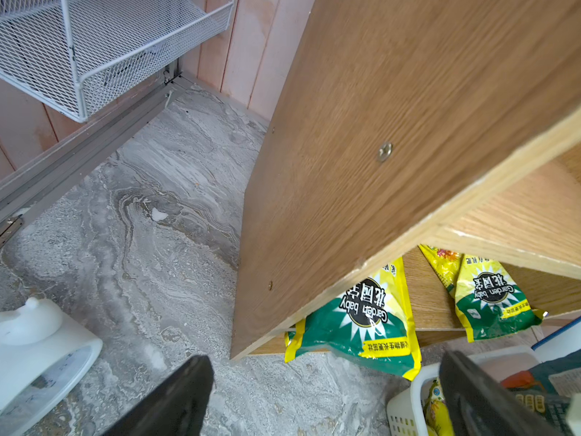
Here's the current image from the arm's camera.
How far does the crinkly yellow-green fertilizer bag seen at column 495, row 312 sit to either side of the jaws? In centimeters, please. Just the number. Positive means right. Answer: 18.4
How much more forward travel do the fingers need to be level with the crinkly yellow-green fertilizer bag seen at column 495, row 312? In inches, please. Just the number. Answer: 5.2
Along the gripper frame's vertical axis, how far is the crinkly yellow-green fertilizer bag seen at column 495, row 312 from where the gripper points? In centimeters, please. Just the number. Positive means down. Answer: 11.2
